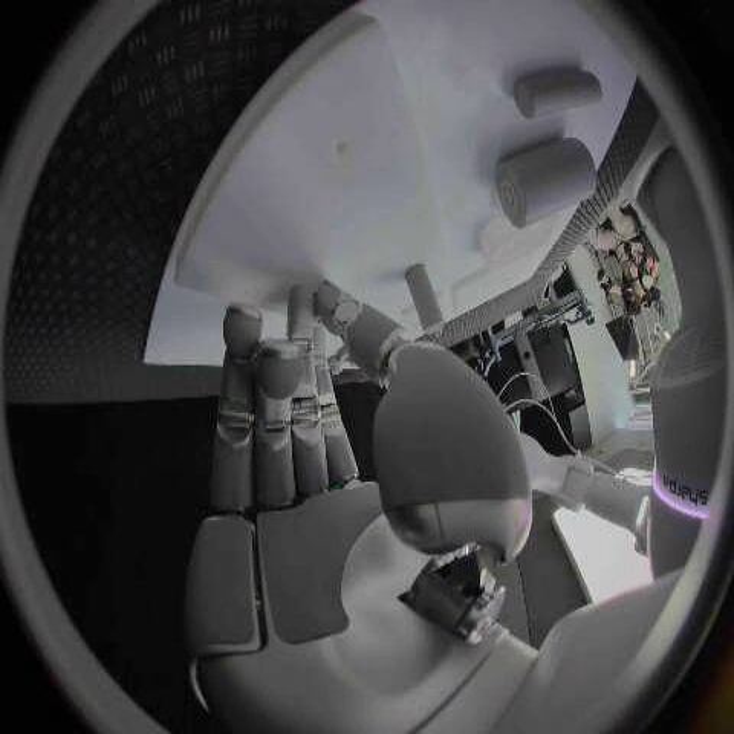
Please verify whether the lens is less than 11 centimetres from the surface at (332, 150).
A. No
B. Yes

B.

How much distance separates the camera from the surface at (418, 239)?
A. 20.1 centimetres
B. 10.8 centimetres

B.

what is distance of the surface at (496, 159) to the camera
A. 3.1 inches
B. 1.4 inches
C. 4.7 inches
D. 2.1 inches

A.

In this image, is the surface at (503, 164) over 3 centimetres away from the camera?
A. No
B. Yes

B.

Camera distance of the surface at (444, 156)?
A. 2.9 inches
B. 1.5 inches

A.

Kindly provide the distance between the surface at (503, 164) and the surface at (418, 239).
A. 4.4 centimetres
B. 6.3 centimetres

B.

